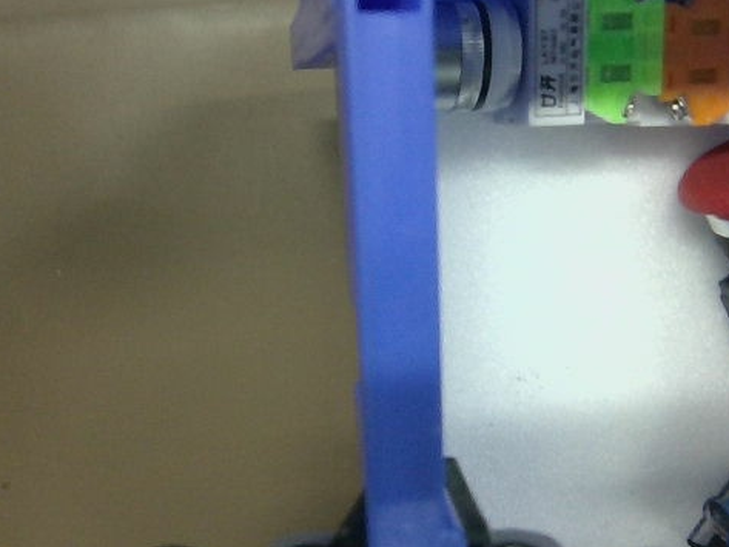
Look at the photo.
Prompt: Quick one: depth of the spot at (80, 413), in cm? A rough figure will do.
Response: 30 centimeters

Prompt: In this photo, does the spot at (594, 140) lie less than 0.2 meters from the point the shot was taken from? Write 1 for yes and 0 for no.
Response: 0

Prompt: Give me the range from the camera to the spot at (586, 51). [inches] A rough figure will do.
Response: 9 inches

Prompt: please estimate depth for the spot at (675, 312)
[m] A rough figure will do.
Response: 0.29 meters

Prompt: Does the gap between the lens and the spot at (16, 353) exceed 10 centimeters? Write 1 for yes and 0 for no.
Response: 1

